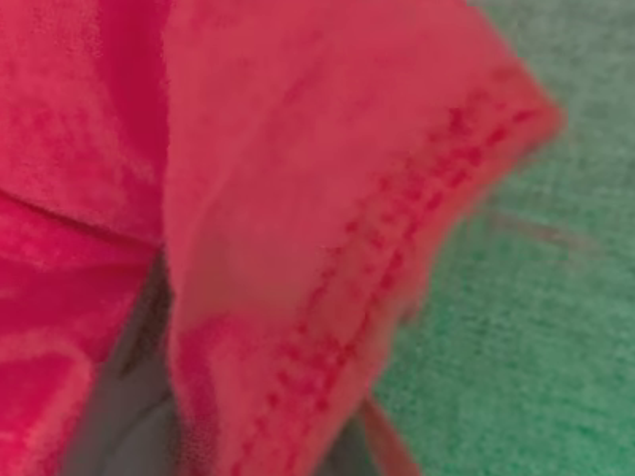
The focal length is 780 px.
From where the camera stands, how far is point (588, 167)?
8.5 cm

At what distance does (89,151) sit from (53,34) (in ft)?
0.049

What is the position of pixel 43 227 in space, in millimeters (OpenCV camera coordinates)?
(-36, -1, 101)

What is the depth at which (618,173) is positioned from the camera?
8.5 cm

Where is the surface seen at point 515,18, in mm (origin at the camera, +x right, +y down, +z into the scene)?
(20, -23, 82)

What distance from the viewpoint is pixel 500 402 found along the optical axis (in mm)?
95

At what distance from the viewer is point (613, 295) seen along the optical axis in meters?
0.089

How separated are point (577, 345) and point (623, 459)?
13 millimetres

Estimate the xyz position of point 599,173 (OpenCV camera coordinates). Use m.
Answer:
(0.029, -0.007, 0.085)

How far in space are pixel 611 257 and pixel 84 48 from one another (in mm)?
62

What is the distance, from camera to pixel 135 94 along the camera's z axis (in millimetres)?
89

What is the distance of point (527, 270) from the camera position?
0.090 metres

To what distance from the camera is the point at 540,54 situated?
0.083 meters

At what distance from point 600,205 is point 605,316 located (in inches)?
0.47

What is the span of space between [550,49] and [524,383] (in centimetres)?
3.7

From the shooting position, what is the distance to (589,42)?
81mm

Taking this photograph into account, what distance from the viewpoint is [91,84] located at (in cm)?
8.9

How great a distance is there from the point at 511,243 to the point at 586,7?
26 mm
